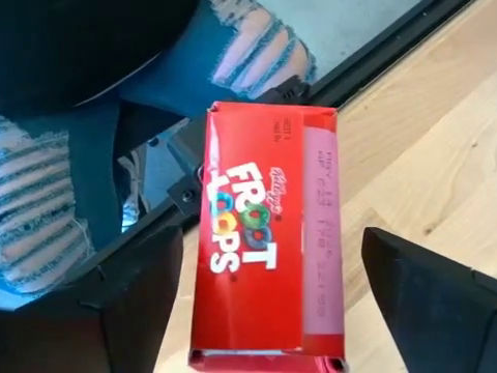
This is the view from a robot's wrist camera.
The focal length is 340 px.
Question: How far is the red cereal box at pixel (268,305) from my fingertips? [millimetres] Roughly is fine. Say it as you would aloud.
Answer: thirty-one millimetres

